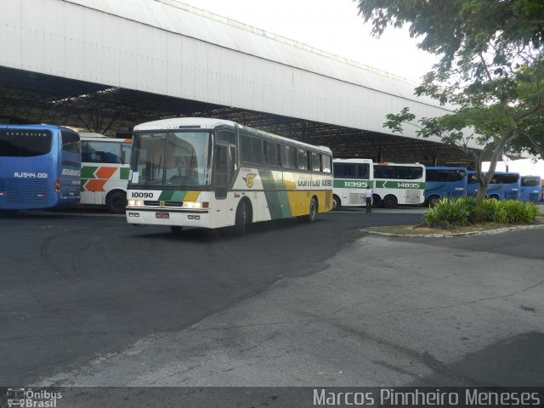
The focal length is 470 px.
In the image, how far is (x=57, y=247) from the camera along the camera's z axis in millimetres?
10227

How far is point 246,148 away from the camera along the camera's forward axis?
1330 cm

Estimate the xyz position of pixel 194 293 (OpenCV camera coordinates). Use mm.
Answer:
(-1107, 1276, 6727)

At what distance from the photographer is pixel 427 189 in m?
35.1

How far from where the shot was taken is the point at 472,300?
6.72m

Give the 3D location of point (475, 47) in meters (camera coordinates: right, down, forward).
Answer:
(4.42, -3.40, 10.26)

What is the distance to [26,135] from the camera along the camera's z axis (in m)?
17.2

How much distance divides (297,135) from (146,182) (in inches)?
1062

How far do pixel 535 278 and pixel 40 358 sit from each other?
7909mm

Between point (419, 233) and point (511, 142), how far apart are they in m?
24.4

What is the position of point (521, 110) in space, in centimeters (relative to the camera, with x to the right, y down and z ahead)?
(1203, -449, 2278)

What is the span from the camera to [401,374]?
13.2ft

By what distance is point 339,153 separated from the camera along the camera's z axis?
179 feet

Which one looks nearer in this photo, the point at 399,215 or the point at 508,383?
the point at 508,383

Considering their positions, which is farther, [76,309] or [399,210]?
[399,210]

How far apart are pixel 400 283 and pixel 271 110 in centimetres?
1859

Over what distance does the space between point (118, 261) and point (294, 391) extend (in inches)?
240

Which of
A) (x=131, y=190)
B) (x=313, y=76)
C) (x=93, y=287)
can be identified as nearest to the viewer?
(x=93, y=287)

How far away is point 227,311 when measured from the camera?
5879 millimetres

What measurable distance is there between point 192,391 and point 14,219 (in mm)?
15400

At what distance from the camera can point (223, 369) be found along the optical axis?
4059 mm

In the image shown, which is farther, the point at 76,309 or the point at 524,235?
the point at 524,235

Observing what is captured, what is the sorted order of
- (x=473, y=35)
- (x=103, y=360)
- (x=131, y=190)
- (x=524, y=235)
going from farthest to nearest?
(x=524, y=235)
(x=131, y=190)
(x=473, y=35)
(x=103, y=360)
